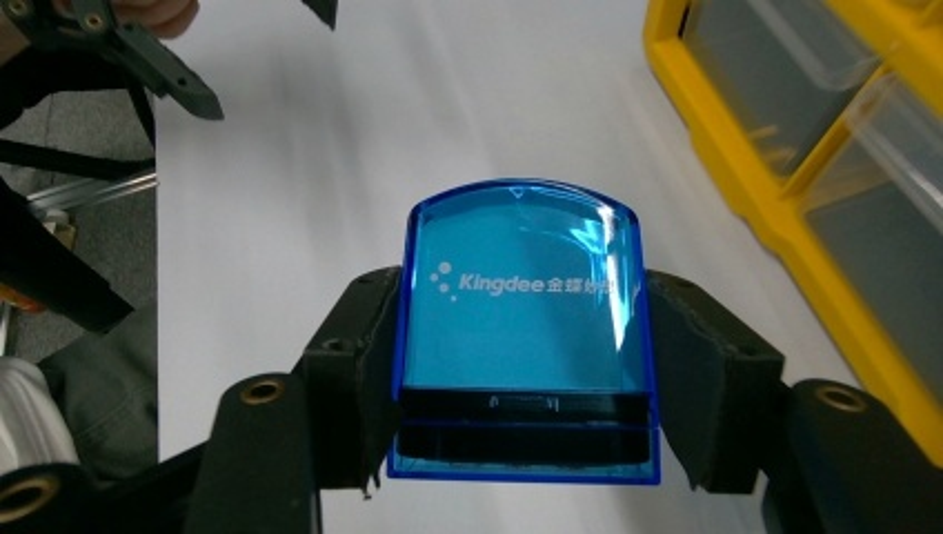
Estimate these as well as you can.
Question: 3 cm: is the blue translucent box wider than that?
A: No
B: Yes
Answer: B

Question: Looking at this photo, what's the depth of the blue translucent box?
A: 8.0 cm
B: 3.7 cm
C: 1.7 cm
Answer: A

